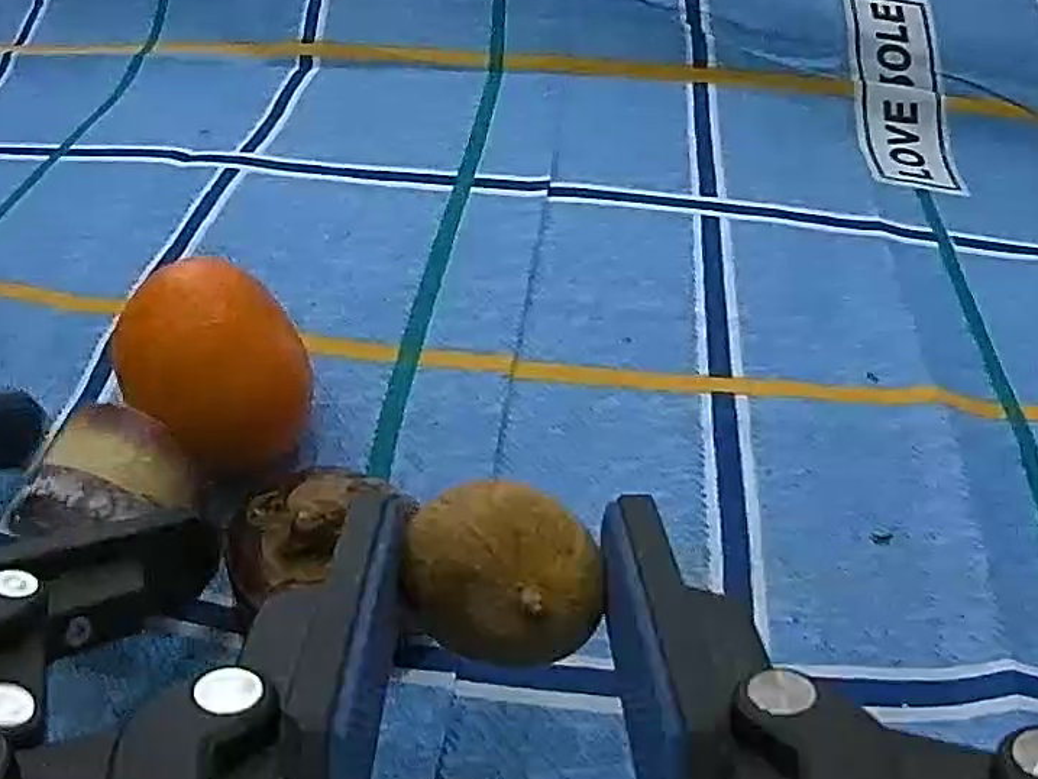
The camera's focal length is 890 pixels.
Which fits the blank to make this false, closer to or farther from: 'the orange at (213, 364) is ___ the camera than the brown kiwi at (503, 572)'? closer to
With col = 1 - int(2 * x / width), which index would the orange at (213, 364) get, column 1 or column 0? column 1
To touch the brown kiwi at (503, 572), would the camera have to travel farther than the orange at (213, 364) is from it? no
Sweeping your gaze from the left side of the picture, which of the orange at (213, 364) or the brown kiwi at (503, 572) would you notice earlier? the orange
